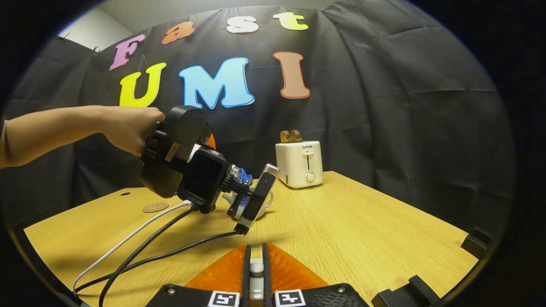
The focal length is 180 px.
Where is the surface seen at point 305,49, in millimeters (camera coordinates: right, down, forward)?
(196, -664, 794)

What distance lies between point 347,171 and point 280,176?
1.120 ft

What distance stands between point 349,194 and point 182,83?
88.0 cm

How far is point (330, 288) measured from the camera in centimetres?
5.9

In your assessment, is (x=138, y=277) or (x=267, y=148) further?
(x=267, y=148)

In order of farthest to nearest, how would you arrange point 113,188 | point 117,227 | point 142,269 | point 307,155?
point 113,188
point 307,155
point 117,227
point 142,269

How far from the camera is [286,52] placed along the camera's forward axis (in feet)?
2.552

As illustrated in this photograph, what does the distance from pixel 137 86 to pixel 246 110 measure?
0.652 metres

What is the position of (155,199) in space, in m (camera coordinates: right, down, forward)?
(-0.441, 0.189, 0.516)

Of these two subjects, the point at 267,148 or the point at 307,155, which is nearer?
the point at 307,155

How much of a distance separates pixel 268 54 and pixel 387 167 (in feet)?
2.737

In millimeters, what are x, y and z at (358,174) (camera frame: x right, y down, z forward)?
(407, 100, 742)

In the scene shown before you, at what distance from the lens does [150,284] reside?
115mm

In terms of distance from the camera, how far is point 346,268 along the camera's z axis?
159mm

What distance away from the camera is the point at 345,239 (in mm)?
228

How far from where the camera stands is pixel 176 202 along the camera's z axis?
478mm

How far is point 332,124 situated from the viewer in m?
0.805

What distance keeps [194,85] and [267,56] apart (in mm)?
401

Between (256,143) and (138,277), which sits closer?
(138,277)

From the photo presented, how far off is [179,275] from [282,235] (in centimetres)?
19.1

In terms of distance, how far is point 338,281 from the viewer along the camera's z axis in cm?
13.7

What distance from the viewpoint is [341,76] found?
2.494 feet

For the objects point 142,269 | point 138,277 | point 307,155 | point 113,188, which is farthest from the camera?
point 113,188
